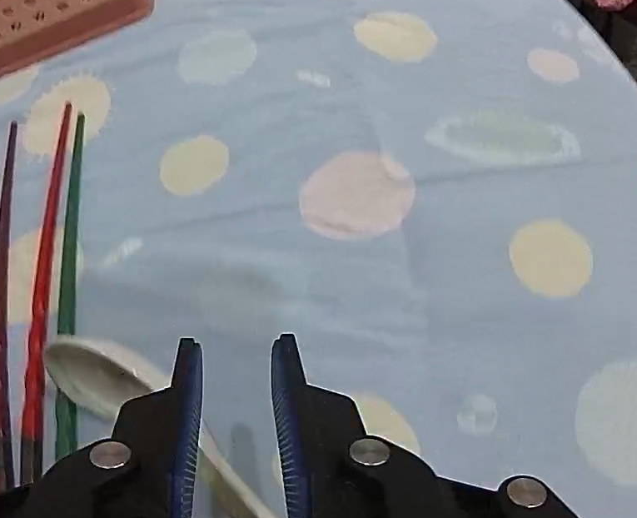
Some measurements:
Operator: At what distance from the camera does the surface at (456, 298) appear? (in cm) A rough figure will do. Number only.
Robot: 19
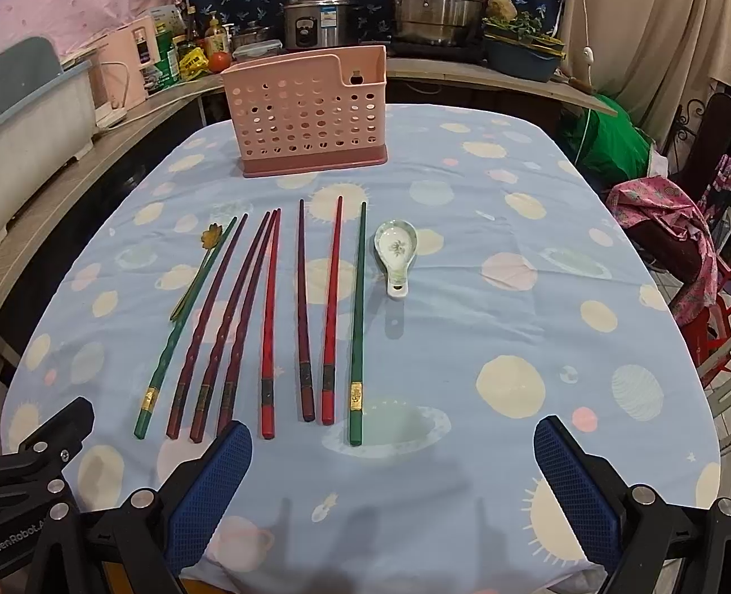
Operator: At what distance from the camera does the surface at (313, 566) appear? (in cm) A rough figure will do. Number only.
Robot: 14
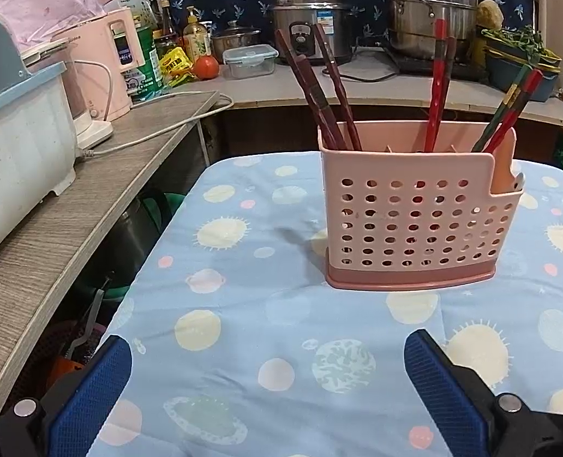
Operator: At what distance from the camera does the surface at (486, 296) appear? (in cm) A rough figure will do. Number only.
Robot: 28
